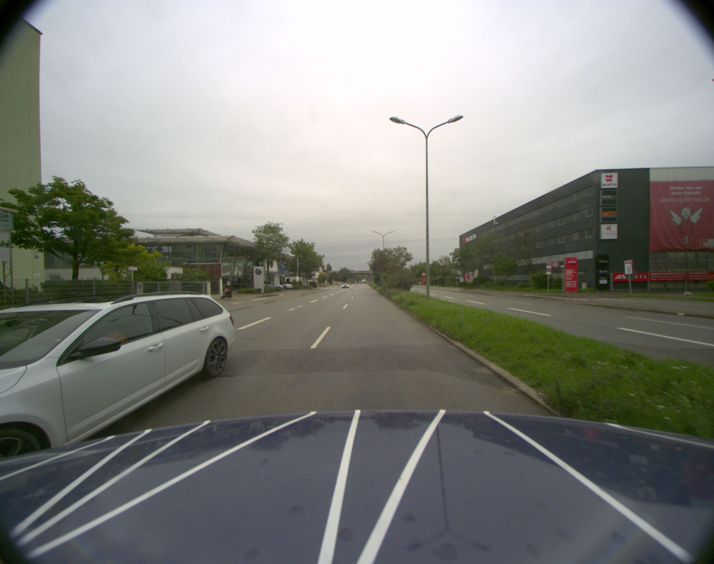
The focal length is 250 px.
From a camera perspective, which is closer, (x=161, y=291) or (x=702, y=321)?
(x=702, y=321)

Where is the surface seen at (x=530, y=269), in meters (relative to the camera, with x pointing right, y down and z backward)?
(21.82, -1.98, -31.83)

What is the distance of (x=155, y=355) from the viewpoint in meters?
3.07

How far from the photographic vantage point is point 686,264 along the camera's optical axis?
82.2 ft

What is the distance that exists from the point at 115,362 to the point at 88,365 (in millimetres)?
188

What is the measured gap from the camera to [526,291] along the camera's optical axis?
2586 centimetres

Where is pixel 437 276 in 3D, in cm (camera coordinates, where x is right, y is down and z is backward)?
(2273, -238, -7180)

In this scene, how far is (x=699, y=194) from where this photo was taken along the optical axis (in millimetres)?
24816

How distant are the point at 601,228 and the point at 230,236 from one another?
39.8 metres

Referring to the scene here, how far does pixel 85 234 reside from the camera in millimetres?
10919

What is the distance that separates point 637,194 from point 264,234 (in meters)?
43.6

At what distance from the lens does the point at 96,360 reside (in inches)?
94.8

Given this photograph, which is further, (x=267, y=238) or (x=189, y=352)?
(x=267, y=238)

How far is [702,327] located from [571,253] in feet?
81.5

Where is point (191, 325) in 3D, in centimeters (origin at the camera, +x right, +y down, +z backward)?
(-254, 62, -382)

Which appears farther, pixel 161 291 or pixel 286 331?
pixel 161 291

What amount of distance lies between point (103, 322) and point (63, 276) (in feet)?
131

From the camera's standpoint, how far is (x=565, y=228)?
95.8 feet

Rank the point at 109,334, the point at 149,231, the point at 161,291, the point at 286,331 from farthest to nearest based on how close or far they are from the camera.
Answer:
1. the point at 149,231
2. the point at 161,291
3. the point at 286,331
4. the point at 109,334

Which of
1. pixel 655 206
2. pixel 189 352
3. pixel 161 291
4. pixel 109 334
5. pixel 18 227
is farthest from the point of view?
pixel 655 206

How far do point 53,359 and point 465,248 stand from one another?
52.7 m

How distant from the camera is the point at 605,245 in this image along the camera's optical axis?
25.3 m

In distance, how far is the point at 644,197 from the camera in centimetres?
2490
